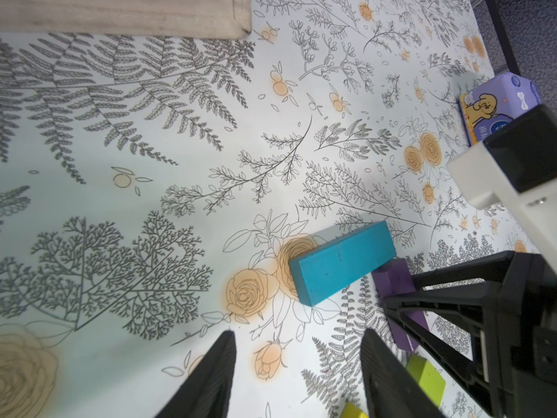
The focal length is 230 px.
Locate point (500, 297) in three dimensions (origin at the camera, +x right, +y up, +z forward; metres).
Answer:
(0.109, -0.041, 0.108)

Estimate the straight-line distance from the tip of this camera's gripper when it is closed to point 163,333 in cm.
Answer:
7.2

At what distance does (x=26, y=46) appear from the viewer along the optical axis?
0.12 metres

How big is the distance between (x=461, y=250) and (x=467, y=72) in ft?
0.90

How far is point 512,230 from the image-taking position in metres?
0.31

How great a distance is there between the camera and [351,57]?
23.0 centimetres

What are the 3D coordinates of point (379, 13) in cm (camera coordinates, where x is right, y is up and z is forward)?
(12.0, 21.7, 26.8)

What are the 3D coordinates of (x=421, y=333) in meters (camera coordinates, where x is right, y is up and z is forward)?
(0.099, -0.080, 0.155)

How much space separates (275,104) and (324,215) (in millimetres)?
88

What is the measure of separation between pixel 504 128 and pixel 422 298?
0.329 feet

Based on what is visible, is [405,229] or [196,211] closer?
[196,211]

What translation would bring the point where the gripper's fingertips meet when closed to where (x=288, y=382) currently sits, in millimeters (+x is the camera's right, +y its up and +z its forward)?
(-1, -50, 50)

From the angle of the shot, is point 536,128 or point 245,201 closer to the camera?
point 536,128

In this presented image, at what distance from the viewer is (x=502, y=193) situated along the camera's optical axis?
108 millimetres

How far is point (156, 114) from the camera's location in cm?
14.3

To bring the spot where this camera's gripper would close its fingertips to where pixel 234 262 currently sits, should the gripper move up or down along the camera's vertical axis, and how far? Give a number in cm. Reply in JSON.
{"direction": "up", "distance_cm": 2.0}

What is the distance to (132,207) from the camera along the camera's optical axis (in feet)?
0.42

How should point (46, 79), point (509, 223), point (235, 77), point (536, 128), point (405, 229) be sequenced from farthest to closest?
1. point (509, 223)
2. point (405, 229)
3. point (235, 77)
4. point (46, 79)
5. point (536, 128)

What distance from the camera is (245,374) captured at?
13.6 cm

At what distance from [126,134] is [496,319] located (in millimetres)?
211

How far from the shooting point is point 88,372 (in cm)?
11.1

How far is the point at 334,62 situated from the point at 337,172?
0.341 ft

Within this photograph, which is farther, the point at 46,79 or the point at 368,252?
the point at 368,252

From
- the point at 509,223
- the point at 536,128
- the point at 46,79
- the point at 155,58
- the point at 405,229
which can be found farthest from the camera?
the point at 509,223

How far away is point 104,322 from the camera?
116 millimetres

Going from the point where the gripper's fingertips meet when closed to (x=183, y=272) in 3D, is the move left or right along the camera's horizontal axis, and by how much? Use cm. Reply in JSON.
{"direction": "left", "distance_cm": 5.9}

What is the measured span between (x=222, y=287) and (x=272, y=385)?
6.2cm
